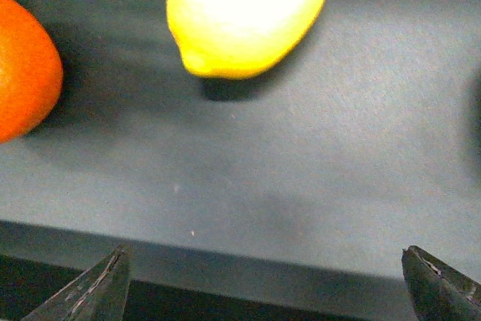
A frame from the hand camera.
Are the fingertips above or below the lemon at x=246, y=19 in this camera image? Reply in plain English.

In the camera image, the fingertips are below the lemon at x=246, y=19.

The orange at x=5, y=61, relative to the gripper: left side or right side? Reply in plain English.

The orange at x=5, y=61 is positioned to the gripper's left.

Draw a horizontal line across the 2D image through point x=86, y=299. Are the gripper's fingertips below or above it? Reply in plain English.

The gripper's fingertips appear above point x=86, y=299 in the 2D image.

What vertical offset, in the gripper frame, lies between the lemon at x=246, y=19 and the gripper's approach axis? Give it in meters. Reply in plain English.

In the gripper's frame, the lemon at x=246, y=19 sits relative to its pointing line, up or down, at 0.06 metres up.

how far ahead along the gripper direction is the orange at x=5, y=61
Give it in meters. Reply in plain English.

The approach-axis offset between the TCP and the orange at x=5, y=61 is 0.09 metres.

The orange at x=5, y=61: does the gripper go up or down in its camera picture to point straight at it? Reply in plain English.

In this camera frame, the fingers aim at the orange at x=5, y=61 once they move up.

